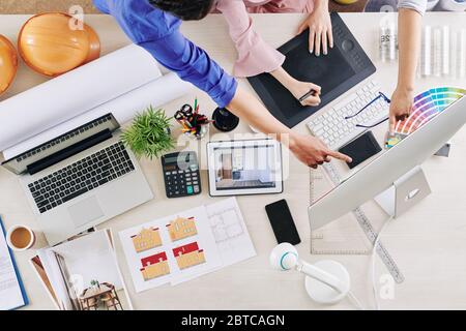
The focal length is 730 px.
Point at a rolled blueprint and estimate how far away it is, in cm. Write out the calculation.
Location: (117, 108)
Edges: (3, 153), (187, 83)
Size in the image = sqrt((187 - 3)^2 + (153 - 83)^2) = 197 px
Real size: about 61.1 cm
Depth = focal length * real size / size in the image = 730 * 61.1 / 197 = 226.4 cm
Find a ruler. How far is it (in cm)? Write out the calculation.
Location: (366, 229)
Edges: (323, 166), (402, 281)
Size in the image = sqrt((402 - 323)^2 + (281 - 166)^2) = 140 px
Real size: about 43.6 cm
Depth = focal length * real size / size in the image = 730 * 43.6 / 140 = 227.3 cm
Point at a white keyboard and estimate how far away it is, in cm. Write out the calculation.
Location: (346, 108)
Edges: (317, 137), (381, 97)
Size in the image = sqrt((381 - 317)^2 + (137 - 97)^2) = 75 px
Real size: about 23.7 cm
Depth = focal length * real size / size in the image = 730 * 23.7 / 75 = 230.7 cm
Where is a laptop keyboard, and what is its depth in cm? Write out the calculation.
Location: (81, 177)
Edges: (34, 200), (128, 155)
Size in the image = sqrt((128 - 34)^2 + (200 - 155)^2) = 104 px
Real size: about 32.5 cm
Depth = focal length * real size / size in the image = 730 * 32.5 / 104 = 228.1 cm
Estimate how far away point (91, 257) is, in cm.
229.6
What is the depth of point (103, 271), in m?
2.297
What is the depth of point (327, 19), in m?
2.327
